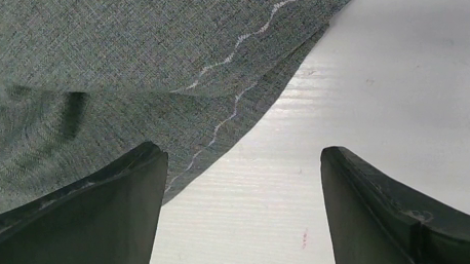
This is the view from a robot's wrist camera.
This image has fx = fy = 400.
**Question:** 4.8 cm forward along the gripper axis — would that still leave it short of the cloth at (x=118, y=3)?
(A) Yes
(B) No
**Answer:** A

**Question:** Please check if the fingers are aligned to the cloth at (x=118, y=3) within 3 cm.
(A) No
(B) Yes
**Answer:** A

